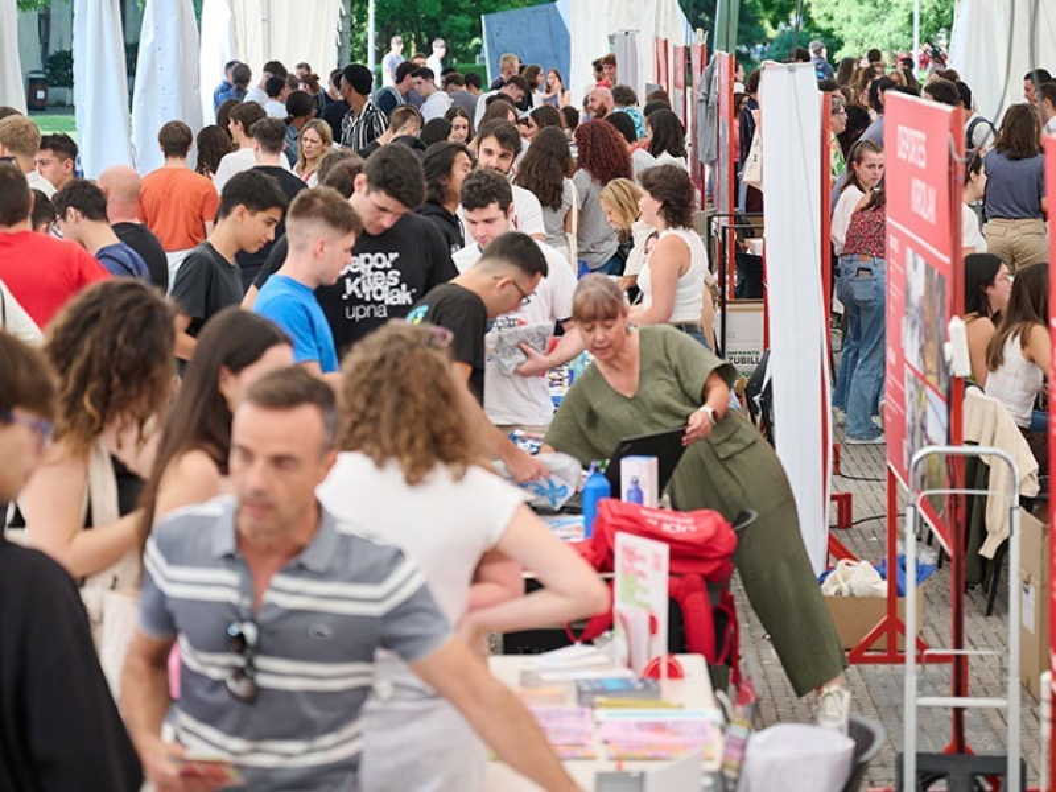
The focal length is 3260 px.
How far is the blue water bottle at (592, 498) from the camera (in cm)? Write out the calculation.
Edge pixels: (593, 465), (587, 537)
Actual size ≈ 21.3 cm
Size in the image = √((593 − 587)² + (537 − 465)²) = 72 px
Depth = focal length × actual size ÷ size in the image = 3260 × 21.3 ÷ 72 = 964.4 cm
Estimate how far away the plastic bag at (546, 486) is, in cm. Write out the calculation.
Edge pixels: (568, 455), (532, 505)
Actual size ≈ 18.9 cm
Size in the image = √((568 − 532)² + (505 − 455)²) = 62 px
Depth = focal length × actual size ÷ size in the image = 3260 × 18.9 ÷ 62 = 993.8 cm
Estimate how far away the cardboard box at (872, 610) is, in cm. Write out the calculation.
Edge pixels: (835, 624), (923, 617)
Actual size ≈ 33.0 cm
Size in the image = √((923 − 835)² + (624 − 617)²) = 88 px
Depth = focal length × actual size ÷ size in the image = 3260 × 33.0 ÷ 88 = 1222.5 cm
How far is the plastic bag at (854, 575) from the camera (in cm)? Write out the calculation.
Edge pixels: (821, 581), (886, 582)
Actual size ≈ 24.4 cm
Size in the image = √((886 − 821)² + (582 − 581)²) = 65 px
Depth = focal length × actual size ÷ size in the image = 3260 × 24.4 ÷ 65 = 1223.8 cm
